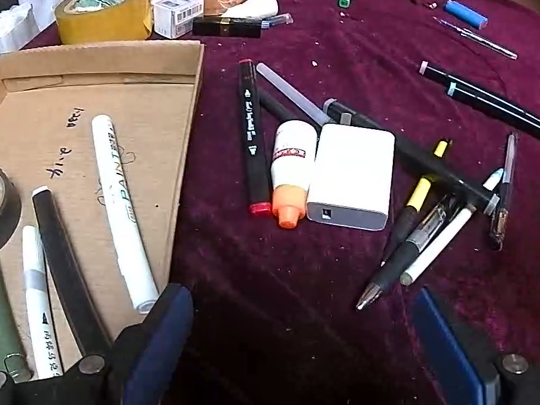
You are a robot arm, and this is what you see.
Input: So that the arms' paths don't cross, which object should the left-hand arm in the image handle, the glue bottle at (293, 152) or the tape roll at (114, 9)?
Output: the tape roll
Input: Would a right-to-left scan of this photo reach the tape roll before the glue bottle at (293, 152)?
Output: no
